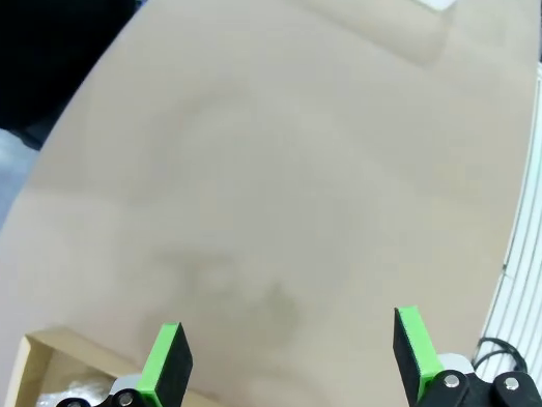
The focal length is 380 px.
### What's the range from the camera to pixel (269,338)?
I'd say 388 millimetres.

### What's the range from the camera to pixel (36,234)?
I'd say 384 millimetres.

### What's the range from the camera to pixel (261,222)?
I'd say 413 millimetres.

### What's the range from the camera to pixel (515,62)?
I'd say 509 millimetres.

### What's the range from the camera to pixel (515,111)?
I'd say 487 millimetres.

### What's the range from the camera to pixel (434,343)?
I'd say 403 millimetres.

